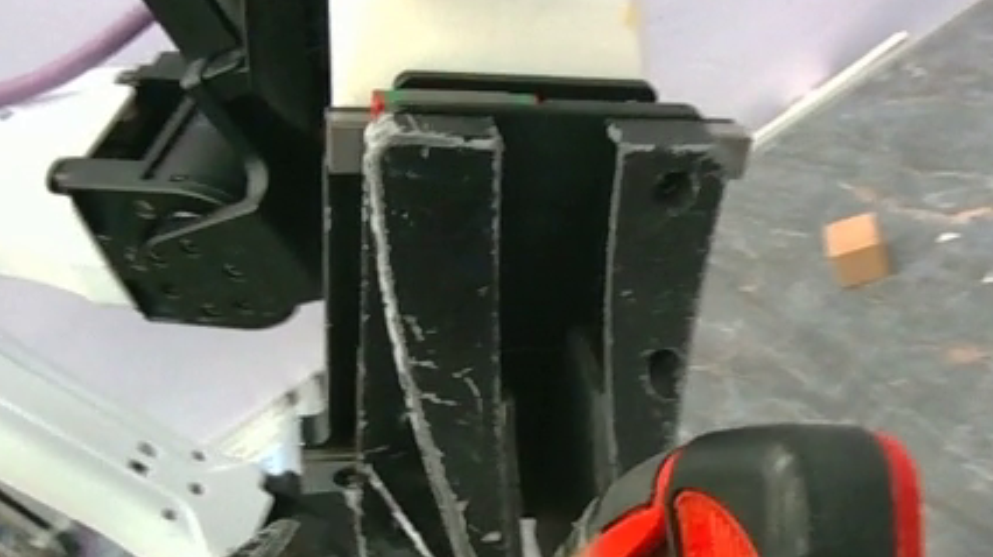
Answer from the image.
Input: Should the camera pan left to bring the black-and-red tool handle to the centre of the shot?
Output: no
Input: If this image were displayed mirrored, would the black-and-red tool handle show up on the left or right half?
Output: left
